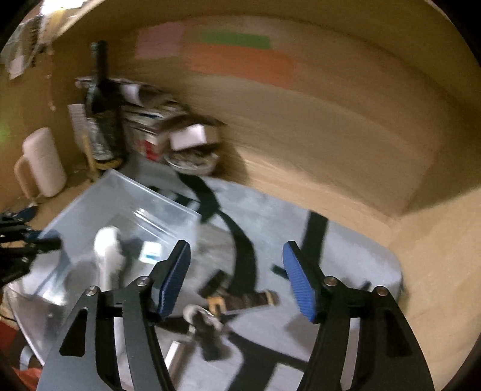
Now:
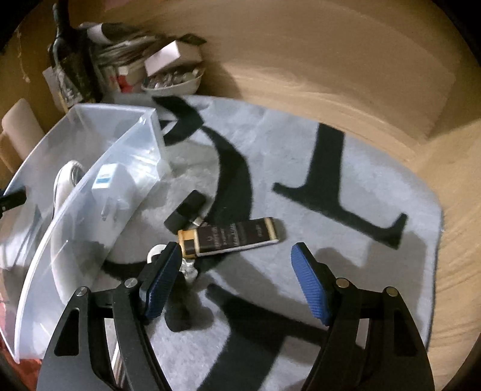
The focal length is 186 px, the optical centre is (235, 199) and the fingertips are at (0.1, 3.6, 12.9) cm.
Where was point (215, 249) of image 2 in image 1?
[234, 310]
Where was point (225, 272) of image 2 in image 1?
[240, 325]
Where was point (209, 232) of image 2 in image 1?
[229, 299]
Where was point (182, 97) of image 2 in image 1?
[202, 178]
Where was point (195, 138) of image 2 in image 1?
[215, 222]
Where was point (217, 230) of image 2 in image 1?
[234, 298]
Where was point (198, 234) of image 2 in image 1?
[222, 300]
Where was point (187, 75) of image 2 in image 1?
[208, 159]
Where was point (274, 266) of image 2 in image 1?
[272, 321]
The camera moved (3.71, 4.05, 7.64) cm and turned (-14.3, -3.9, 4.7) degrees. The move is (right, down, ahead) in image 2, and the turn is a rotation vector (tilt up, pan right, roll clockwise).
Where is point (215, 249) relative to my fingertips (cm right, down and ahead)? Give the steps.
Match in image 1: (234, 310)
Lens distortion: significant, but it mostly cancels in the depth
Without the rotation = (234, 310) rotated by (14.3, 3.9, -4.7) degrees = (253, 254)
Shift in x = 253 − 215 = 38 px
Pixels from centre = 253 − 235 = 18 px
Depth = (focal length × move right − pixels from centre × move ahead) ÷ shift = (186 × 3.71 − 18 × 7.64) ÷ 38 = (690.06 − 137.52) ÷ 38 = 552.54 ÷ 38 = 14.5 cm
Right of the camera = (x − centre x) × depth ÷ focal length = (215 − 235) × 14.5 ÷ 186 = -1.6 cm
Down from the camera = (y − centre y) × depth ÷ focal length = (249 − 199) × 14.5 ÷ 186 = 3.9 cm
From the fingertips = (right, down, depth) − fingertips = (-1.6, 3.9, 14.5) − (0.1, 3.6, 12.9) = (-1.7, 0.3, 1.6) cm
Would the fingertips close on that exact spot? maybe
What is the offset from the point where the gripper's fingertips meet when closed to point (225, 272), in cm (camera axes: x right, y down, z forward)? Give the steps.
Match in image 1: (240, 325)
Lens distortion: too large to triangulate
Depth ≈ 13.7 cm
Right of the camera ≈ -0.8 cm
Down from the camera ≈ 5.7 cm
From the fingertips = (right, down, depth) − fingertips = (-0.8, 5.7, 13.7) − (0.1, 3.6, 12.9) = (-0.9, 2.1, 0.8) cm
Would the fingertips close on that exact spot? no
